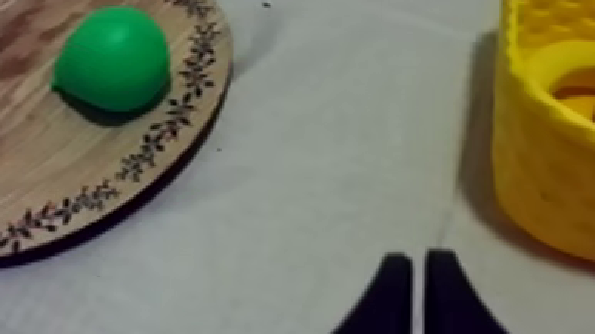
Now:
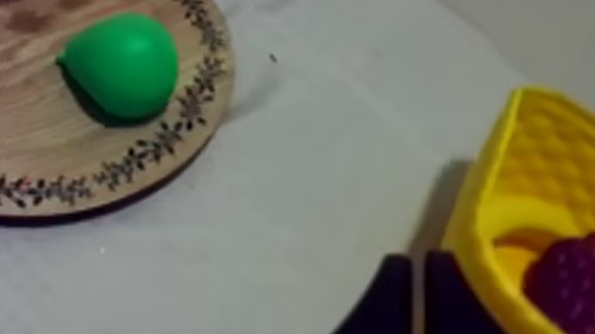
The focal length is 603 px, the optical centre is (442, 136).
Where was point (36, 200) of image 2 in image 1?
[65, 219]
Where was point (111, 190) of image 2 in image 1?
[136, 180]
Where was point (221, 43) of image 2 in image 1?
[207, 9]
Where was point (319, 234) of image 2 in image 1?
[366, 149]
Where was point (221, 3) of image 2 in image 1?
out of view
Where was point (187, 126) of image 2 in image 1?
[196, 94]
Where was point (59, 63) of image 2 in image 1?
[55, 89]
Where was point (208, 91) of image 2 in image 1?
[208, 55]
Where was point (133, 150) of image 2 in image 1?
[148, 135]
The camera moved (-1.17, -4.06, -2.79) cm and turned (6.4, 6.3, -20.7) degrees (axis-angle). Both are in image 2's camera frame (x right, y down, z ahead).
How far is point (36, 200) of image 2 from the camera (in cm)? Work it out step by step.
In image 1: (65, 219)
Lens distortion: too large to triangulate
Depth by eye ≈ 26.5 cm
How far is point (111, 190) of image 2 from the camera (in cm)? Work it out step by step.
In image 1: (136, 180)
Lens distortion: too large to triangulate
Depth by eye ≈ 29.7 cm
